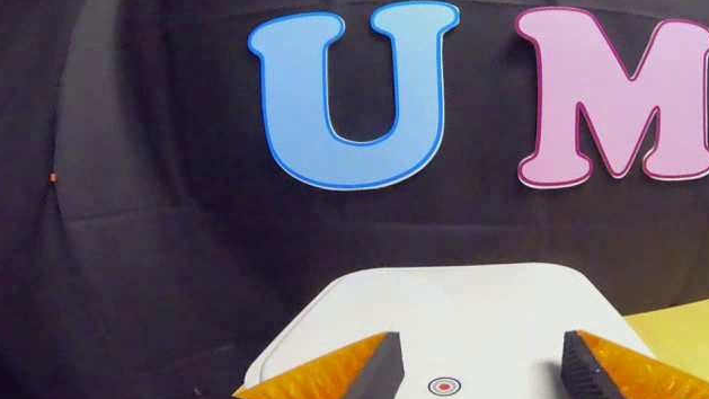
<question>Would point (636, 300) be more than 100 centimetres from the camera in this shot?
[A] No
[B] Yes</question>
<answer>A</answer>
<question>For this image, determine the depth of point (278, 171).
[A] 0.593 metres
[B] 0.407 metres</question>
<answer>A</answer>
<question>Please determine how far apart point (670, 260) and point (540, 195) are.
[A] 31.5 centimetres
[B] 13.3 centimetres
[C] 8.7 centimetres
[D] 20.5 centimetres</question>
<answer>A</answer>
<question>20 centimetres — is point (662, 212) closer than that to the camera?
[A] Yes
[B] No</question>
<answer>B</answer>
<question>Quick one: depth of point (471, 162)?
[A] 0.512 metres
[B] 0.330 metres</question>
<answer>A</answer>
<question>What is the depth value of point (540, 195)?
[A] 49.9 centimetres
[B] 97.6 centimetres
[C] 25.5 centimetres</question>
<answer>A</answer>
